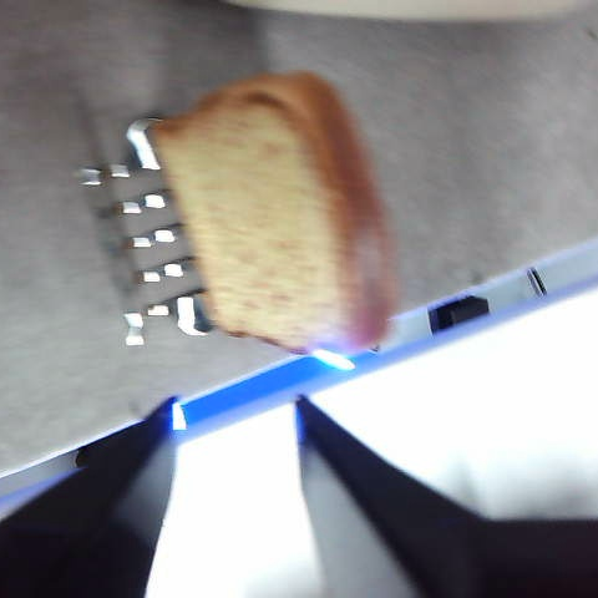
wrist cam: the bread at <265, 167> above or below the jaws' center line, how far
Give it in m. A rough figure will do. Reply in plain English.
Nudge it 0.05 m up.
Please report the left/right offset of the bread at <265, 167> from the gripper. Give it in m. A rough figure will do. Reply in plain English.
Roughly 0.01 m to the right for the bread at <265, 167>.
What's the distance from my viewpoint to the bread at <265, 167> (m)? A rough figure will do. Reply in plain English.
The bread at <265, 167> sits about 0.20 m away.
